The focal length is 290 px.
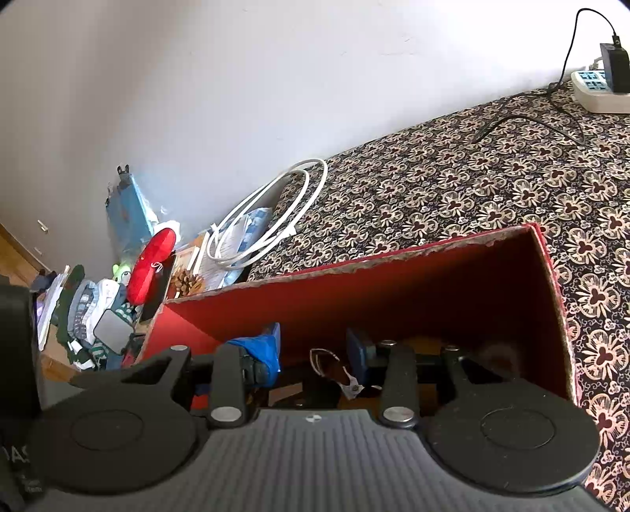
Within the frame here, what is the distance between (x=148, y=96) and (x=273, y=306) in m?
0.580

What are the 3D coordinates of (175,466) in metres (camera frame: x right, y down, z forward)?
(-0.025, 0.037, 0.037)

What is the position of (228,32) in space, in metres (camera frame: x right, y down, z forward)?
(-0.148, -0.381, 0.375)

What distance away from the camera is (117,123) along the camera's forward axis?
1.783ft

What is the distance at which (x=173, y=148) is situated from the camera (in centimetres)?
58.5

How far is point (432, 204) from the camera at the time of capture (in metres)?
0.313

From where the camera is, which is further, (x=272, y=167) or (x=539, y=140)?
(x=272, y=167)

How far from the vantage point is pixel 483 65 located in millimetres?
332

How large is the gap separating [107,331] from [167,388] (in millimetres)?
541

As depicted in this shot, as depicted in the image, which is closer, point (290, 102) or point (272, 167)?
point (290, 102)

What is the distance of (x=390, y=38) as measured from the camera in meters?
0.346

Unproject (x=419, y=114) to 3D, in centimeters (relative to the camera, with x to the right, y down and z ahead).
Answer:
(17.5, -24.1, 43.5)

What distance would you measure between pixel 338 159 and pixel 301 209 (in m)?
0.131

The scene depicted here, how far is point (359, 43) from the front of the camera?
36.4cm

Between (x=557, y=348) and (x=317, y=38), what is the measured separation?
486 mm

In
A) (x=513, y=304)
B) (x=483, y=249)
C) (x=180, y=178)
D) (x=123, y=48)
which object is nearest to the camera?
(x=483, y=249)

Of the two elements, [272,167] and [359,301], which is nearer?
[359,301]

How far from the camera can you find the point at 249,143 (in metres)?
0.550

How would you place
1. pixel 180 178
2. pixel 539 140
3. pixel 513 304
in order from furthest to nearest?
pixel 180 178
pixel 539 140
pixel 513 304

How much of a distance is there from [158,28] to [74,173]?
63.3 cm

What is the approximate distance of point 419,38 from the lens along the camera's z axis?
0.334 m

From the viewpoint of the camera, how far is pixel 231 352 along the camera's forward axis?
8.5 cm

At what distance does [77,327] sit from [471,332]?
766mm
